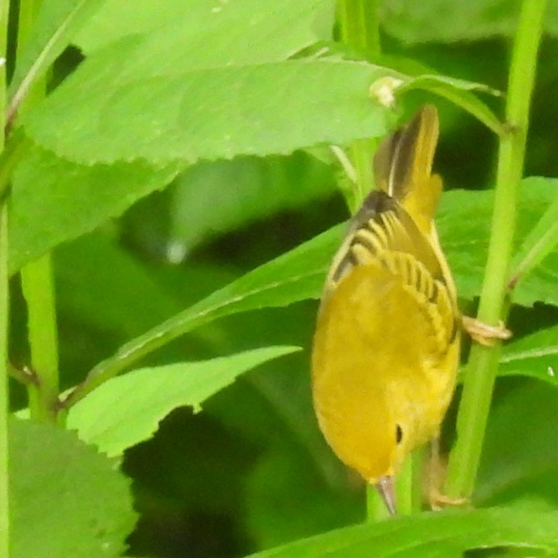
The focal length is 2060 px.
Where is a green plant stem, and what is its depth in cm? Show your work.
Location: (41, 338)
Edge pixels: (38, 260), (44, 421)
Size in the image = √((44 − 38)² + (421 − 260)²) = 161 px
Physical size ≈ 4.9 cm
Depth = focal length × physical size / size in the image = 2060 × 4.9 / 161 = 62.7 cm
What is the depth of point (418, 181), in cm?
83.1
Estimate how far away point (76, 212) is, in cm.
56.9
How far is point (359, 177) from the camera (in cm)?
61.0
